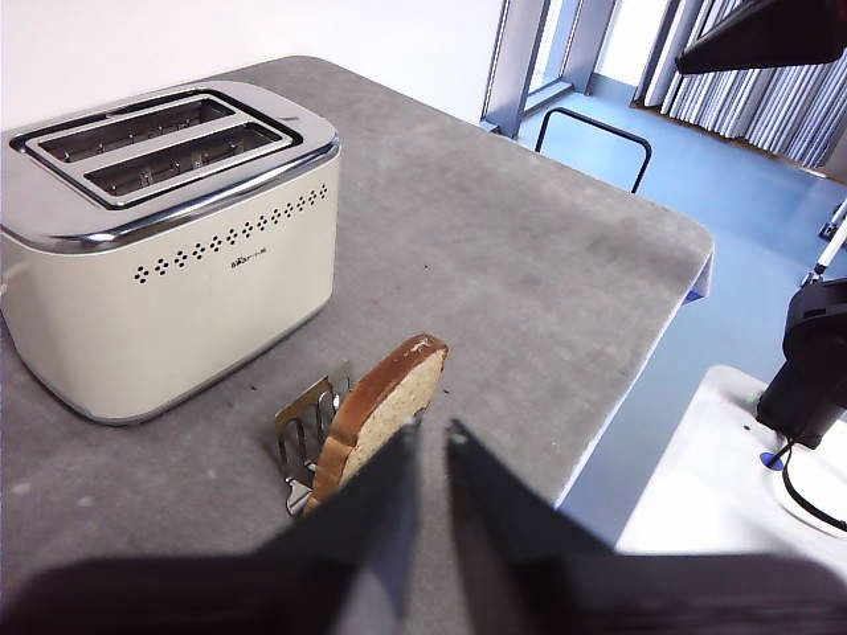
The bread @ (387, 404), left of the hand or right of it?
left

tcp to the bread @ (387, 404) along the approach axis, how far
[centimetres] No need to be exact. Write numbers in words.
eighteen centimetres

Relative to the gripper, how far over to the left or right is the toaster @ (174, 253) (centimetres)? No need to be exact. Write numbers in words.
sixteen centimetres left

